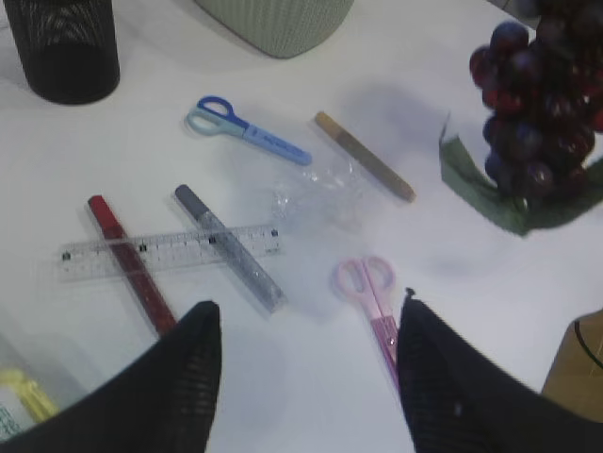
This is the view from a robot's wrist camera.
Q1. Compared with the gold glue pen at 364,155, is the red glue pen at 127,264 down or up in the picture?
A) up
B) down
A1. B

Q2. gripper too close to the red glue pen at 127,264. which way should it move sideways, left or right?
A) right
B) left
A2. A

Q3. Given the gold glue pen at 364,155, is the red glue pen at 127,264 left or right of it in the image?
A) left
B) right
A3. A

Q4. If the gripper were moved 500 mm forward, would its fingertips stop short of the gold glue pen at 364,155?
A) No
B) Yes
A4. A

